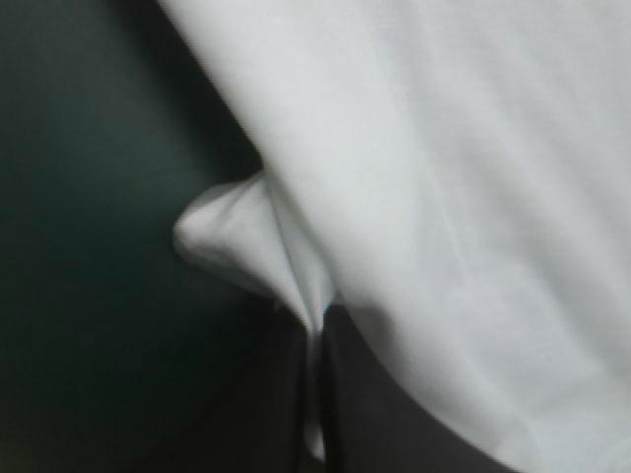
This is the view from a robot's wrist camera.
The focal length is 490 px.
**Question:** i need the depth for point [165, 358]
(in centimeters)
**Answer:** I'd estimate 11.8 centimeters.

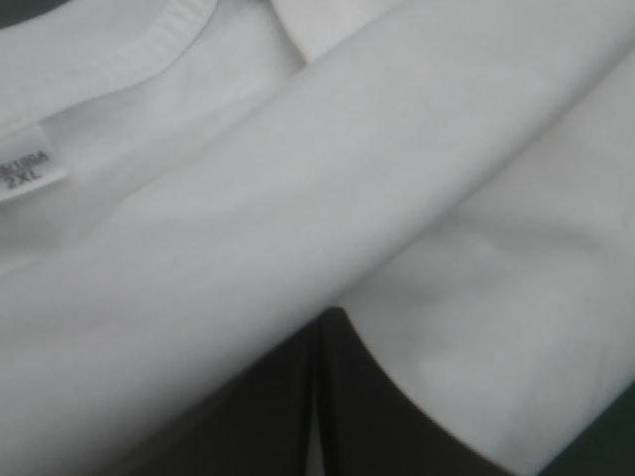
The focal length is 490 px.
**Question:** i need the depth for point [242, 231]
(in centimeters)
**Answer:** I'd estimate 10.9 centimeters.

